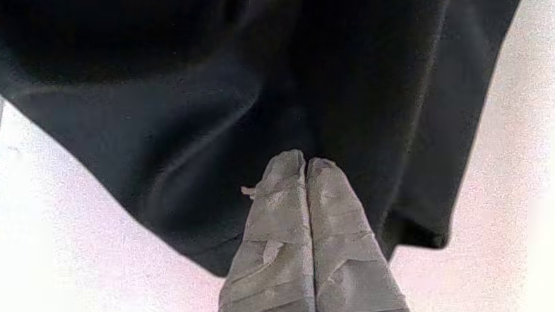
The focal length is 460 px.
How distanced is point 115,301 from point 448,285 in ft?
0.66

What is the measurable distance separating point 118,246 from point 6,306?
63mm

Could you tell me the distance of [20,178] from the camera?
226mm

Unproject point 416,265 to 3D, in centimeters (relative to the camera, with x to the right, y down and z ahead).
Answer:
(8.5, 6.7, 28.0)

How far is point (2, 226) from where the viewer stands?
223 mm

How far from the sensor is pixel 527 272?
0.30m

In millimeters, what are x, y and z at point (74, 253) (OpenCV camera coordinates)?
(-106, 51, 232)

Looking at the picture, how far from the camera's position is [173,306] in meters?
0.24

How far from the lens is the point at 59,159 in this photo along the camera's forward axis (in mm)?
231

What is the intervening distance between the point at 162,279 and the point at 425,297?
0.526ft

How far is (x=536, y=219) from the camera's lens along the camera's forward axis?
301mm

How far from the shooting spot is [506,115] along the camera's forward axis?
29.6cm

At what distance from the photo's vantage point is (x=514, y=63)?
0.30 meters

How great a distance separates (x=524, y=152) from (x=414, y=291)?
0.376 ft
